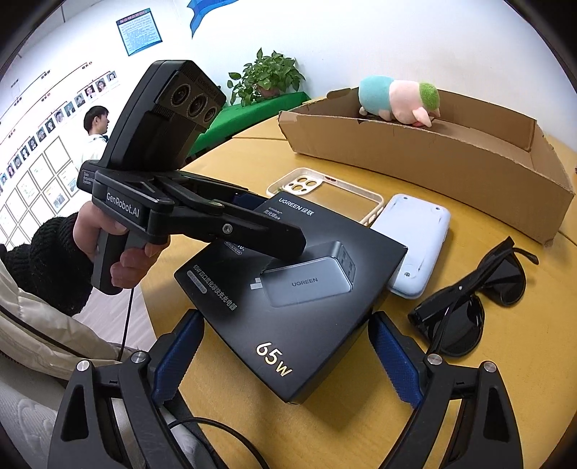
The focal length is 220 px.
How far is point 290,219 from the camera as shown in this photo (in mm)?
136

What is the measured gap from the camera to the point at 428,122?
0.953 ft

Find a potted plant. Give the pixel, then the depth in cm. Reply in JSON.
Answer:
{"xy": [267, 77], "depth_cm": 97.2}

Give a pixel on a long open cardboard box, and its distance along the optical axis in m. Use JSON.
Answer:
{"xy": [433, 158], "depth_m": 0.183}

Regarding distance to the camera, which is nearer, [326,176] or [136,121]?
[136,121]

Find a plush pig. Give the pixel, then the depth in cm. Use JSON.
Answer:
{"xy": [400, 97], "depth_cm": 29.8}

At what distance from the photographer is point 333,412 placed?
10.6cm

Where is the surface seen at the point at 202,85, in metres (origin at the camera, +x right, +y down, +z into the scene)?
(-0.060, -0.117, 0.119)

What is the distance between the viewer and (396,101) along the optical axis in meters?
0.310

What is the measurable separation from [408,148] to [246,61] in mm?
1730

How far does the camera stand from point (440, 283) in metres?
0.143

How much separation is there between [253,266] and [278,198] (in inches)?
2.22

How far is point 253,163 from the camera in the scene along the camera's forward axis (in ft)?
1.338

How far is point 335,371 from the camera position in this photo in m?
0.126

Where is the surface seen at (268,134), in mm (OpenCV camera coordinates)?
(-46, -301, 527)

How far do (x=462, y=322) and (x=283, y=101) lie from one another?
1356 mm

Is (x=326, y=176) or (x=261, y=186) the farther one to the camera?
(x=261, y=186)

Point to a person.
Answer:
(96, 130)

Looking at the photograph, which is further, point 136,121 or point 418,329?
point 418,329

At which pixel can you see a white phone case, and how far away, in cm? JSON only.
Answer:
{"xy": [325, 191], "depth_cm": 26.7}

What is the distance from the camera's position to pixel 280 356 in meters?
0.085

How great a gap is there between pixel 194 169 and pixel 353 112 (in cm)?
41.9

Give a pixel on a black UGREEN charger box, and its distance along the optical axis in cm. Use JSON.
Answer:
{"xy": [289, 299], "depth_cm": 10.0}
